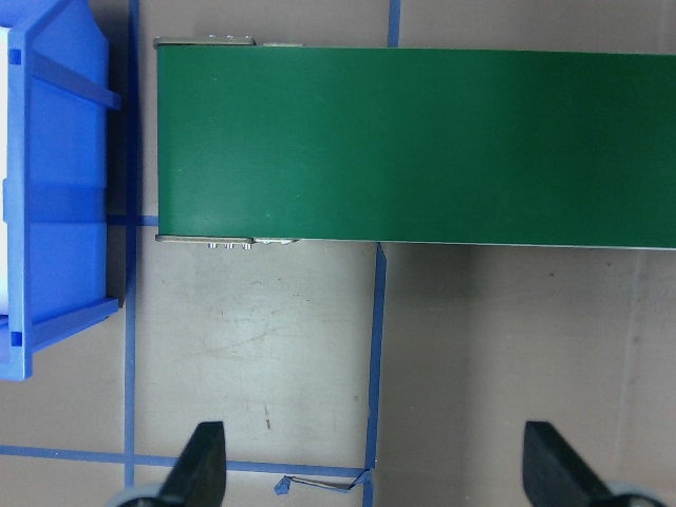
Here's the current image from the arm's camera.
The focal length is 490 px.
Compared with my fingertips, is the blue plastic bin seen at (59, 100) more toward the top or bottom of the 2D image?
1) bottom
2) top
2
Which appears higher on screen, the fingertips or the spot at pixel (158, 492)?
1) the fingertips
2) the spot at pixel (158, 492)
1
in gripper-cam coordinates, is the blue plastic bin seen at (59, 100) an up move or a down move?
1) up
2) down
1
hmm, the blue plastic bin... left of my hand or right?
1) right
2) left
2
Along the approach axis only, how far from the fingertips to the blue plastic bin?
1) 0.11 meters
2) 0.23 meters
2
